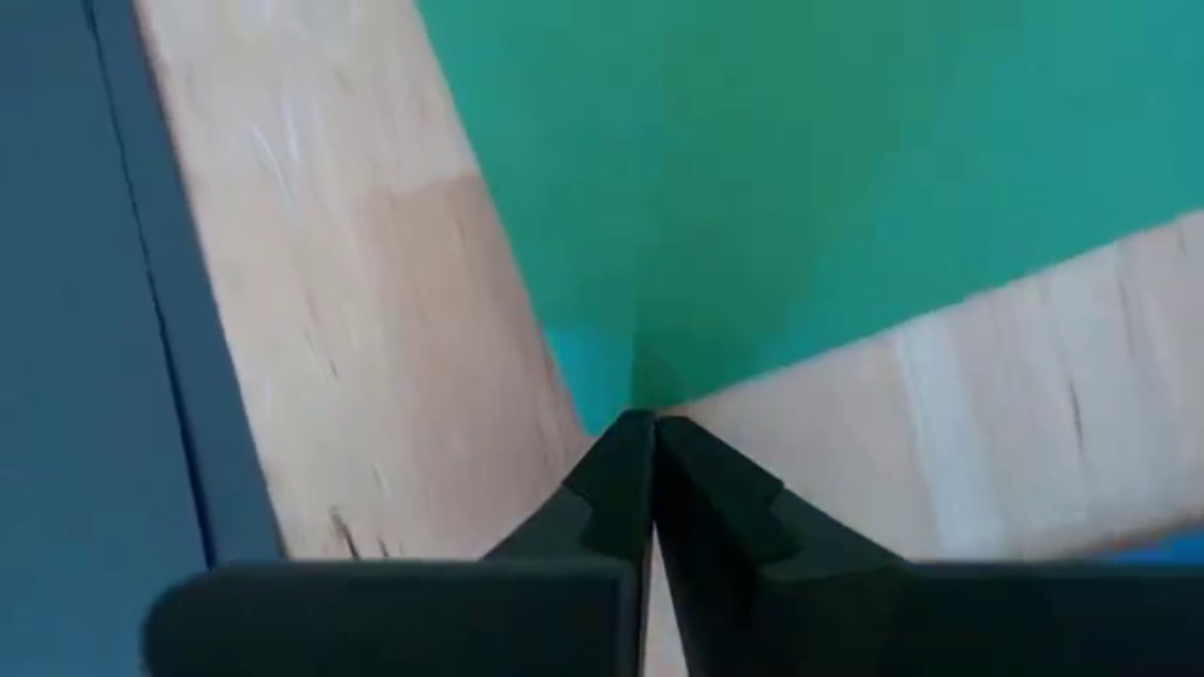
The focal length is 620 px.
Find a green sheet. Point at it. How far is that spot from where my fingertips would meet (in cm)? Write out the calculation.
Where the fingertips would meet: at (657, 444), depth ~ 10.9 cm
Green sheet: at (783, 168), depth ~ 10.3 cm
Ahead = object depth - fingertip depth = 10.3 - 10.9 = -0.6 cm
Right of the fingertips ~ 2.1 cm
Down from the fingertips ~ -4.7 cm
Straight-line distance = sqrt(ahead**2 + right**2 + down**2) = sqrt((-0.6)**2 + 2.1**2 + (-4.7)**2) = 5.2 cm
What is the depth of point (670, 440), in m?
0.090
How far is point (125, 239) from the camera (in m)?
0.109
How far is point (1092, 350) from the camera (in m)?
0.102
